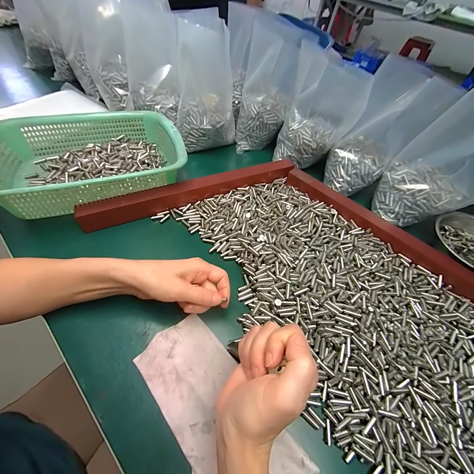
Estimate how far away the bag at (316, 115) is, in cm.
43.3
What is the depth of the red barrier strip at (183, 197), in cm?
40.0
